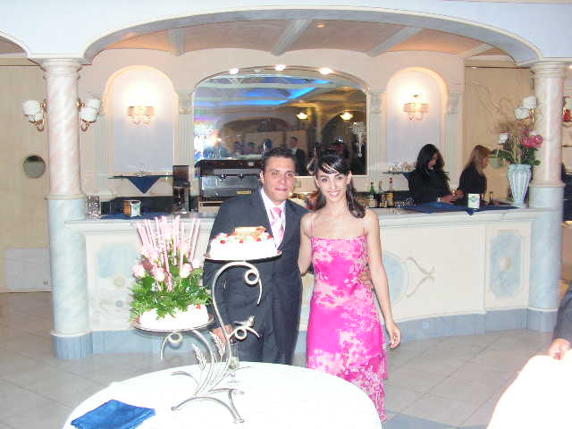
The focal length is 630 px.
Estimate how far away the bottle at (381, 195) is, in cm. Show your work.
Opposite edges: (379, 180), (381, 207)
Physical size ≈ 29.3 cm
Size in pixels = sqrt((381 - 379)^2 + (207 - 180)^2) = 27 px
Distance = focal length * physical size / size in pixels = 630 * 29.3 / 27 = 683.7 cm
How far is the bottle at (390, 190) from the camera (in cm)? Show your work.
Opposite edges: (389, 177), (391, 207)
Physical size ≈ 28.7 cm
Size in pixels = sqrt((391 - 389)^2 + (207 - 177)^2) = 30 px
Distance = focal length * physical size / size in pixels = 630 * 28.7 / 30 = 602.7 cm
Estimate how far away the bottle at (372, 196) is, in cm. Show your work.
Opposite edges: (371, 180), (371, 208)
Physical size ≈ 29.1 cm
Size in pixels = 208 - 180 = 28 px
Distance = focal length * physical size / size in pixels = 630 * 29.1 / 28 = 654.8 cm
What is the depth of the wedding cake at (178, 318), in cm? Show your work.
Opposite edges: (136, 324), (209, 316)
Physical size ≈ 28.6 cm
Size in pixels = sqrt((209 - 136)^2 + (324 - 316)^2) = 73 px
Distance = focal length * physical size / size in pixels = 630 * 28.6 / 73 = 246.8 cm
